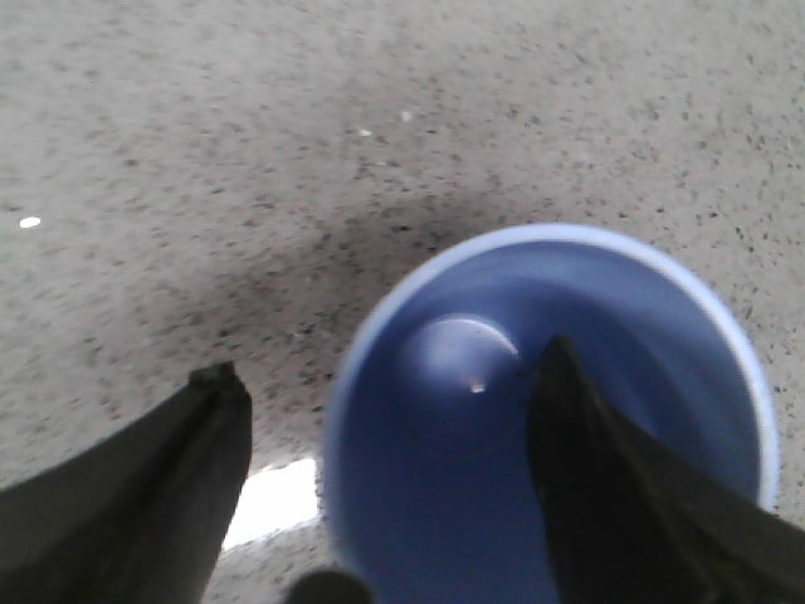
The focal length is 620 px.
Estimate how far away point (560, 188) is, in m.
0.219
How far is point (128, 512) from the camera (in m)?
0.074
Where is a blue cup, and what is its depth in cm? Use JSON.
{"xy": [443, 472], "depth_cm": 18.8}
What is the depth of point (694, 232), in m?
0.220
